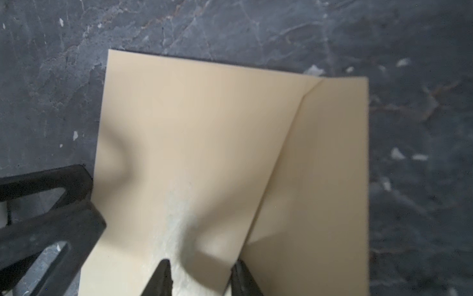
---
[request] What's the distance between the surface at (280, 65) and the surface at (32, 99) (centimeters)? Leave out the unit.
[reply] 17.2
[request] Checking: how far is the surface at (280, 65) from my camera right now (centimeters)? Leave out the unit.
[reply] 8.9
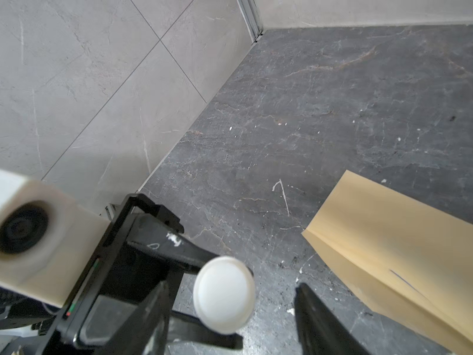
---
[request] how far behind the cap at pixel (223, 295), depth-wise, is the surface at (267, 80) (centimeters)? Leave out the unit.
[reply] 44.6
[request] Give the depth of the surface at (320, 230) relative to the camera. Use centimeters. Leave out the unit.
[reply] 30.2
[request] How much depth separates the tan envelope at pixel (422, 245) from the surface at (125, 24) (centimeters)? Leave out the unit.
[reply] 23.1
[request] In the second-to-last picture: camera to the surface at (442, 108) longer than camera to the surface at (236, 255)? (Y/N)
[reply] N
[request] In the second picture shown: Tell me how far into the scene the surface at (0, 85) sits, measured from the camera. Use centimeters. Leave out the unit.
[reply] 39.0
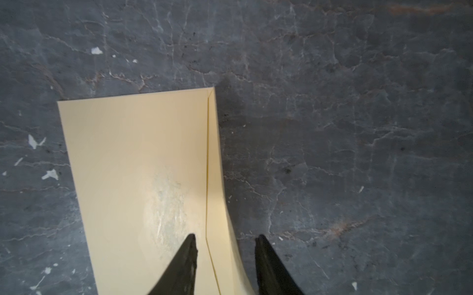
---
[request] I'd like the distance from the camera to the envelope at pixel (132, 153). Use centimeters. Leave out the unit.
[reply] 12.4
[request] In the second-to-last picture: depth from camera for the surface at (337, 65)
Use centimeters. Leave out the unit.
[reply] 42.7
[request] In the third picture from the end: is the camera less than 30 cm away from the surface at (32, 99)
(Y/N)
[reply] Y
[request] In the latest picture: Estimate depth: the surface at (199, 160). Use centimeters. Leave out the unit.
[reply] 12.8
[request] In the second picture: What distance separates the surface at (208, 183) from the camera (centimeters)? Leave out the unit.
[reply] 45.6
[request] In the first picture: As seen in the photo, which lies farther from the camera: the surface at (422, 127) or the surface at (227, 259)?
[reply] surface at (227, 259)
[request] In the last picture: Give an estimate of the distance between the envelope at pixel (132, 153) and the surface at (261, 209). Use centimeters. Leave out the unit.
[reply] 10.9
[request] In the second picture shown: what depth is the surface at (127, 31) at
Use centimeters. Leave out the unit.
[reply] 48.2
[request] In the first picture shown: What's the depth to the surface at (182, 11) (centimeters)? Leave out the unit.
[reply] 9.9
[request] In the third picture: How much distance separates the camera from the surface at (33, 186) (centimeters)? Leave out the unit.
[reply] 12.1
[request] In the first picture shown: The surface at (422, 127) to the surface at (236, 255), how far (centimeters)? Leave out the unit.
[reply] 8.0
